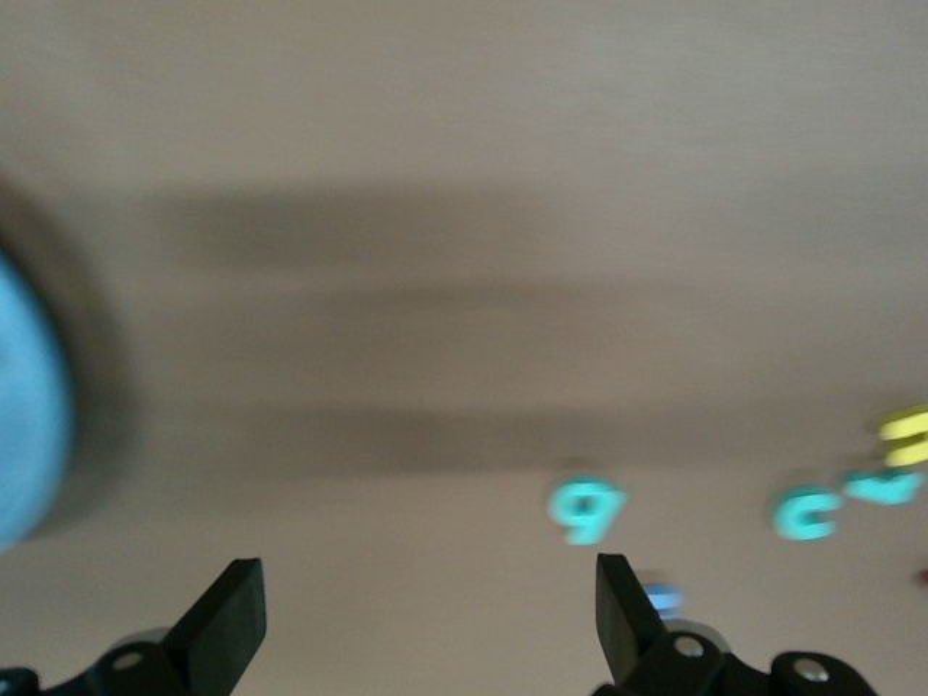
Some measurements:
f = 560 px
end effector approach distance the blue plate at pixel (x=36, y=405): 79 millimeters
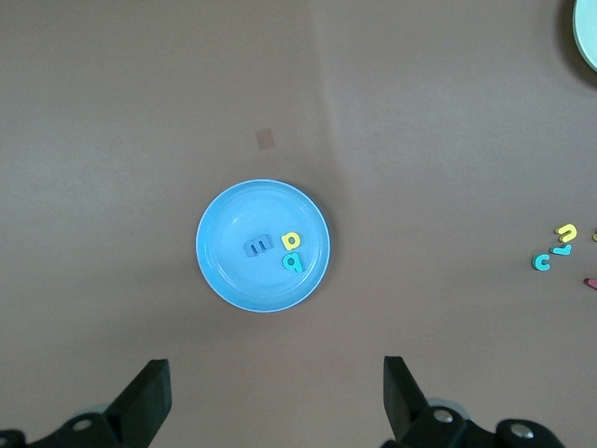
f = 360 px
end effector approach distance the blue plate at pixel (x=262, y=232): 388 millimeters
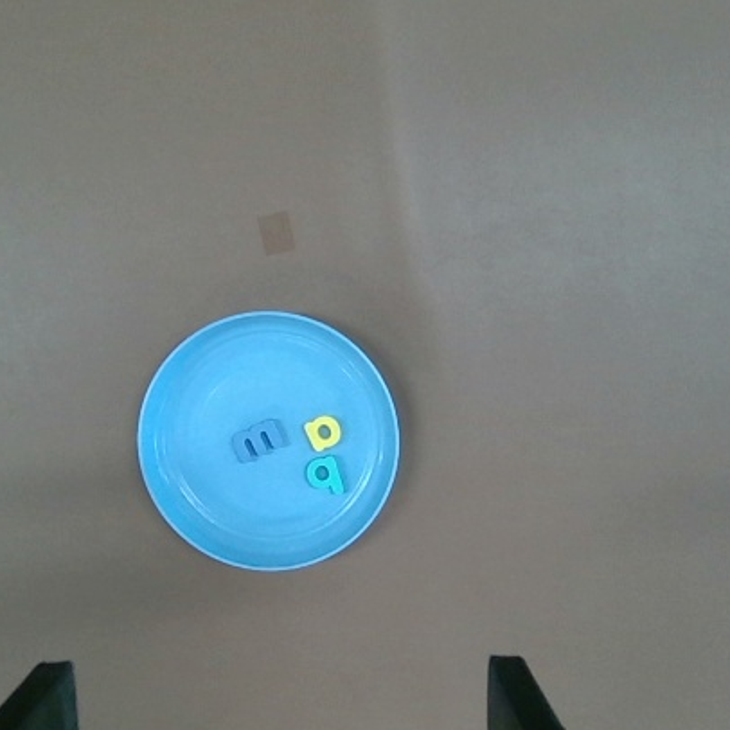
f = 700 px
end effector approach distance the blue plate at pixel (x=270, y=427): 379 millimeters
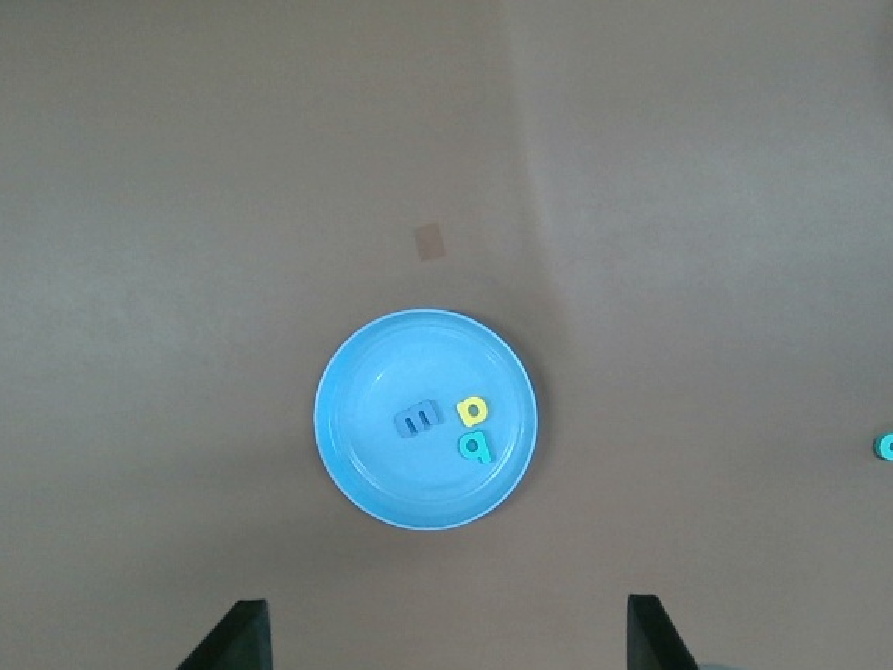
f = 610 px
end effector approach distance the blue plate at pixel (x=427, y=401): 387 millimeters
